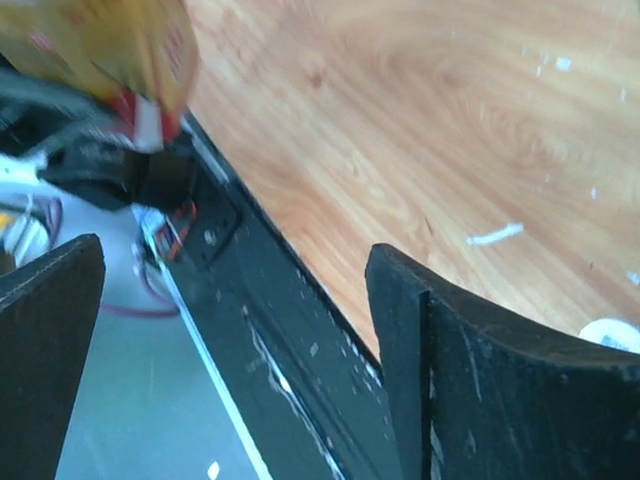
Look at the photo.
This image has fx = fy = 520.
<question>Viewed in portrait after an anticlockwise quarter-turn, does the white cap seen at (x=612, y=333) lie toward the top or bottom? Answer in JSON.</question>
<answer>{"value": "top"}</answer>
<question>Suppose the white cap seen at (x=612, y=333) were carried across to the other side of the gripper. Would the gripper then be to the left of it, as the camera sees it? Answer in JSON.</question>
<answer>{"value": "no"}</answer>
